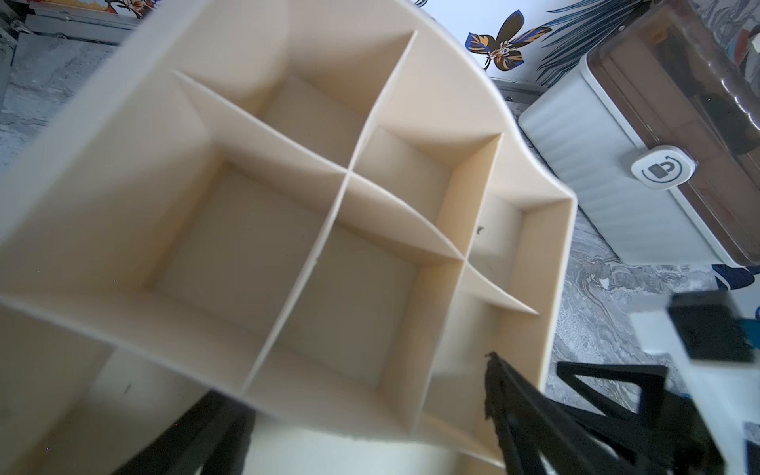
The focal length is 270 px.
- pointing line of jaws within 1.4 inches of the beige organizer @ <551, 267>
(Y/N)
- N
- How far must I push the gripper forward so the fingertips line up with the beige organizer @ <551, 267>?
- About 1.8 inches
